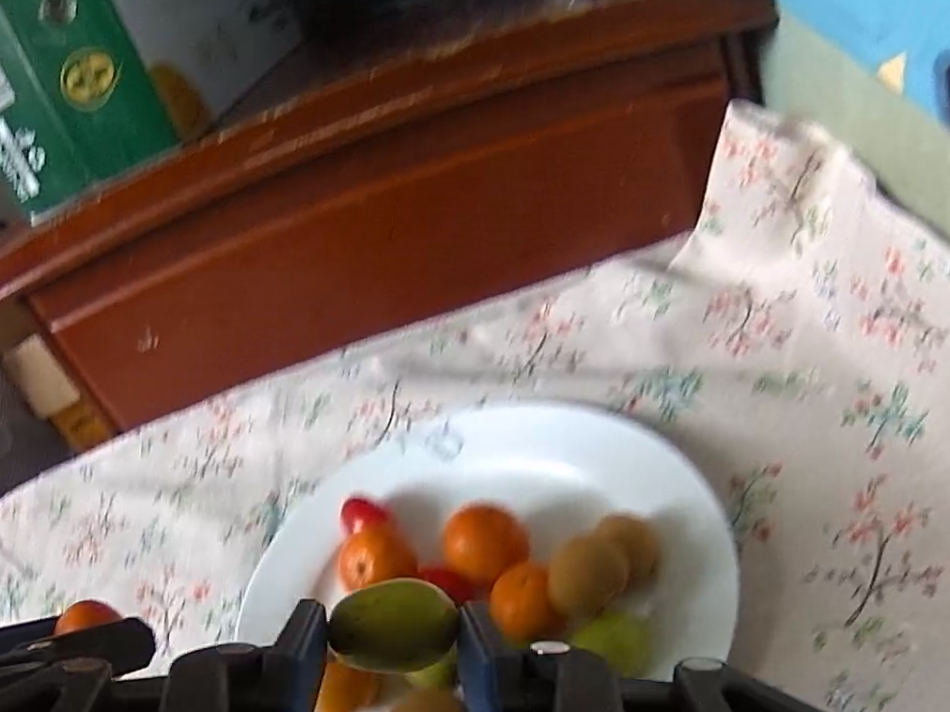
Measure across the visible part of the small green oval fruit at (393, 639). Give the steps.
Actual size: about 1.9 cm
Edge pixels: (393, 580), (393, 673)
Size in the image = 673 - 580 = 93 px
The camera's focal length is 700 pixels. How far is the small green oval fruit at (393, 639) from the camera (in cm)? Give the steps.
Depth = focal length * actual size / size in the image = 700 * 1.9 / 93 = 14.3 cm
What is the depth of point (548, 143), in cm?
33.3
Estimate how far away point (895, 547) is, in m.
0.214
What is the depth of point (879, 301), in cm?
24.2
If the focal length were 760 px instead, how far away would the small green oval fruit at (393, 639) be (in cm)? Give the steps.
Depth = focal length * actual size / size in the image = 760 * 1.9 / 93 = 15.5 cm
